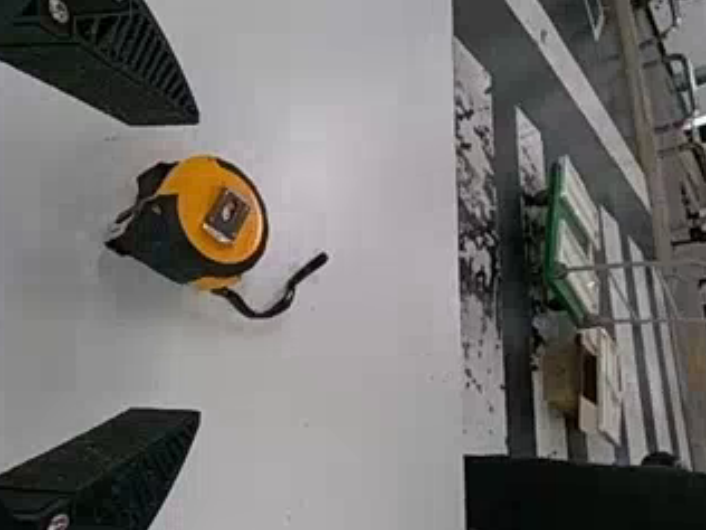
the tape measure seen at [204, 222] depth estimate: 27.8 centimetres.
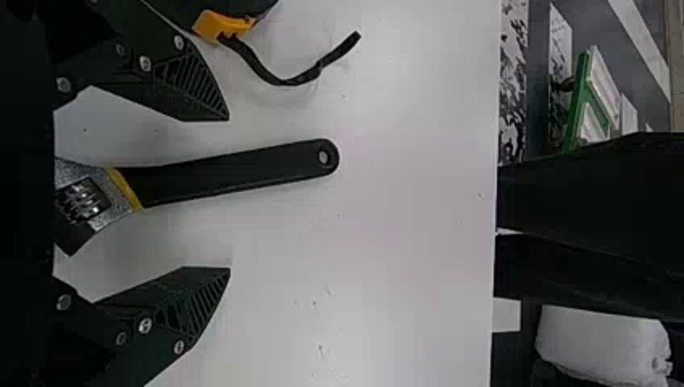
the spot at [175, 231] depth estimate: 18.3 centimetres.
